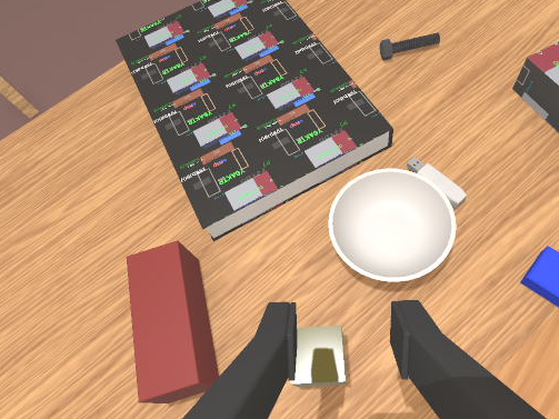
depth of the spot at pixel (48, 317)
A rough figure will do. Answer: 318 millimeters
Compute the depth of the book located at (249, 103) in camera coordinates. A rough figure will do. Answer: 348 millimeters
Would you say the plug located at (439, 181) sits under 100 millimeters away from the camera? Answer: No
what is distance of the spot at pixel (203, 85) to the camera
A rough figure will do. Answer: 368 millimeters
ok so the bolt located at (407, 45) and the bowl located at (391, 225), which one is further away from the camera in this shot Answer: The bolt
